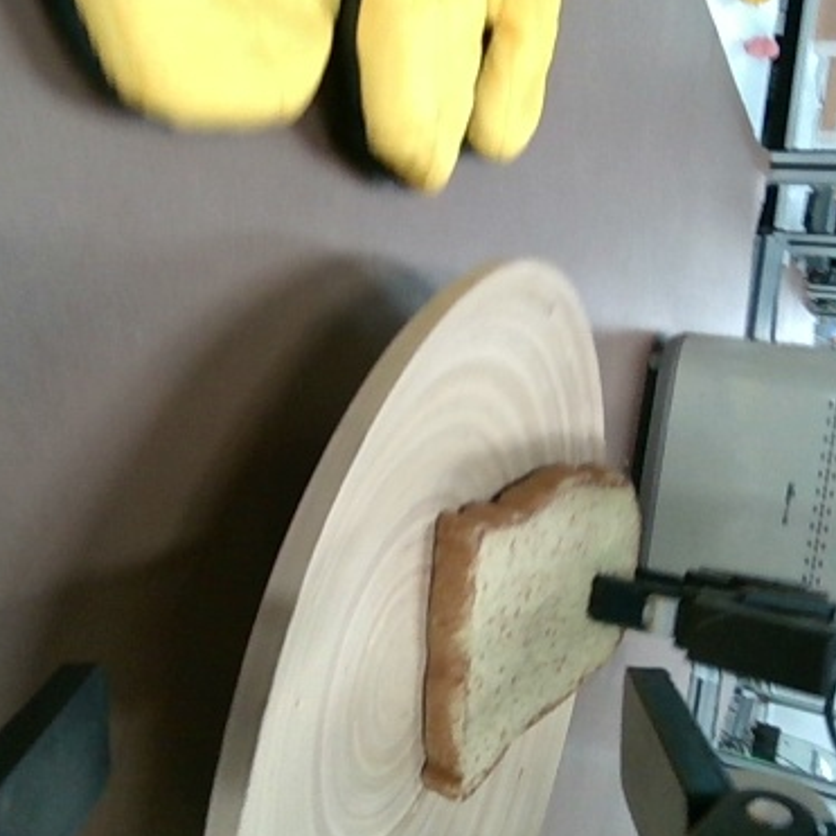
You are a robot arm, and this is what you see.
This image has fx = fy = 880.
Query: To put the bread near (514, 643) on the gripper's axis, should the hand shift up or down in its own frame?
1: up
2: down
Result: 2: down
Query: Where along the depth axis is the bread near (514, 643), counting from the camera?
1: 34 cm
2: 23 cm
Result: 1: 34 cm
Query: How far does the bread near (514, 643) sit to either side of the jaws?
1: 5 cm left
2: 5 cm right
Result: 2: 5 cm right
